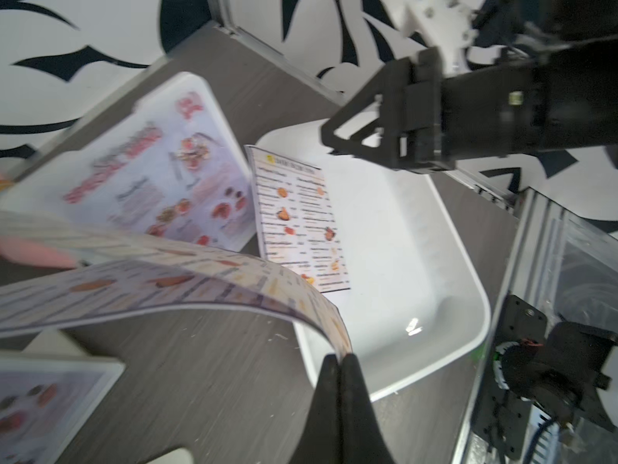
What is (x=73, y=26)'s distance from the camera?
41.4 centimetres

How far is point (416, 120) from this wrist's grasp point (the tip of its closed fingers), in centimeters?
14.1

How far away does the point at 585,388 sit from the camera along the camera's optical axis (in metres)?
0.227

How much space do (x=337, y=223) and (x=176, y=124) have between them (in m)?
0.257

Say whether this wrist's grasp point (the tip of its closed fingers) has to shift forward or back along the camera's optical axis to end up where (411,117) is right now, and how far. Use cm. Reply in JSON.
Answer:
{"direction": "forward", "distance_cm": 6.1}

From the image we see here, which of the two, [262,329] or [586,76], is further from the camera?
[262,329]

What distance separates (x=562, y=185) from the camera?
1.386 ft

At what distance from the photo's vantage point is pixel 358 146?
19.1 cm

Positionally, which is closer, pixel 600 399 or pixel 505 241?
pixel 600 399

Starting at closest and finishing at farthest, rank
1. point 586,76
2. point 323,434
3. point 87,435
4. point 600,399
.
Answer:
point 323,434, point 586,76, point 600,399, point 87,435

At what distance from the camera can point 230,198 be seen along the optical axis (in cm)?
33.3

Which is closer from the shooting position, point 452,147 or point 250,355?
point 452,147

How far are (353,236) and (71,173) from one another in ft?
1.073

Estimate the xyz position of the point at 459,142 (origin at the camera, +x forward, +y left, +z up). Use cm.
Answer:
(16.3, -10.2, 5.7)

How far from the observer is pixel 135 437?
326mm

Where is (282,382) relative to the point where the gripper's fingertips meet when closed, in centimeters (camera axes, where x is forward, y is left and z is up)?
(25.2, 4.2, -13.5)

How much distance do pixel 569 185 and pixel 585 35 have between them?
1.465ft

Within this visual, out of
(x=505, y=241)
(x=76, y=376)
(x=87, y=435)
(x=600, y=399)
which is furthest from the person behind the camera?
(x=505, y=241)

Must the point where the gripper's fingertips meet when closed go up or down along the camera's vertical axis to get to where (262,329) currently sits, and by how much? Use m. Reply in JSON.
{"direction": "down", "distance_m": 0.077}

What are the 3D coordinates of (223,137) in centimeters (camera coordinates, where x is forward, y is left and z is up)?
(27.9, 8.7, 9.3)

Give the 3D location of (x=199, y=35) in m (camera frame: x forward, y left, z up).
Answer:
(0.546, 0.221, 0.379)

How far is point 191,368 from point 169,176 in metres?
0.230

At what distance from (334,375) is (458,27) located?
0.229m

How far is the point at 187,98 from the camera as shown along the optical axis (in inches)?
9.11

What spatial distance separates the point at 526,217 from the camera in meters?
0.443

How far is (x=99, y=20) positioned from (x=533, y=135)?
0.603 metres

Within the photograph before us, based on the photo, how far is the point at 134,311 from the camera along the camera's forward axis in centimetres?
12.4
